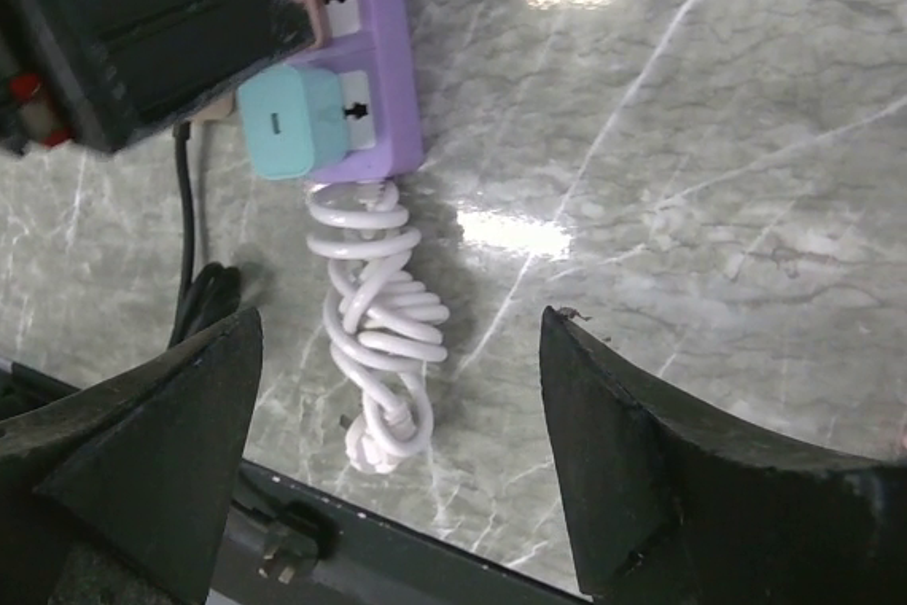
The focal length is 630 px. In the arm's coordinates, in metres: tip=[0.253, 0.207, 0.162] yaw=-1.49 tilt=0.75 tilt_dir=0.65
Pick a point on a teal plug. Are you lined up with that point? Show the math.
Teal plug: pixel (288, 124)
Where the gripper would land if lowered straight down: (561, 210)
Error right in the image ≈ -0.087 m
Error up in the image ≈ 0.039 m
Image right, in the arm's axes = (cos(yaw), sin(yaw)) = (cos(-1.49), sin(-1.49)) = (0.081, -0.997)
Image up, in the arm's axes = (-sin(yaw), cos(yaw)) = (0.997, 0.081)
Move = error right × image right + error up × image up = -0.087 × (0.081, -0.997) + 0.039 × (0.997, 0.081) = (0.032, 0.090) m
New position = tip + move = (0.253, 0.207) + (0.032, 0.090) = (0.285, 0.297) m
Distance to move = √(0.032² + 0.090²) = 0.096 m
Lined up (within 0.02 m)? 0.096 ≥ 0.02, so no
